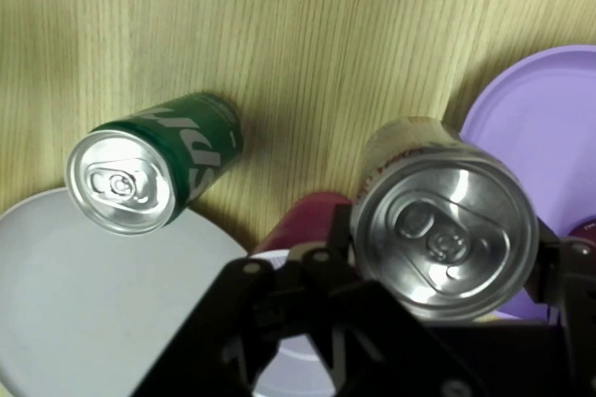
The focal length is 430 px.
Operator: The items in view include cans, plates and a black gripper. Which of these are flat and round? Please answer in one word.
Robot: Plates
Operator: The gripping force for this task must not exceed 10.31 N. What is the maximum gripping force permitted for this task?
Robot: 10.31 N
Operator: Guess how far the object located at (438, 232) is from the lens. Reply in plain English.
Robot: It's about 13.0 cm away.
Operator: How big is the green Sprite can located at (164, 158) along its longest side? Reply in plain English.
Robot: Best guess, 10.4 cm.
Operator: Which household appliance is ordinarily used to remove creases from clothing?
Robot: An iron
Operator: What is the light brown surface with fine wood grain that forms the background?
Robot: A tabletop
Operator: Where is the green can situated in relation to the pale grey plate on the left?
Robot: Next to its upper edge
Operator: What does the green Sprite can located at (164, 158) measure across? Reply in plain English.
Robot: 5.6 cm wide.
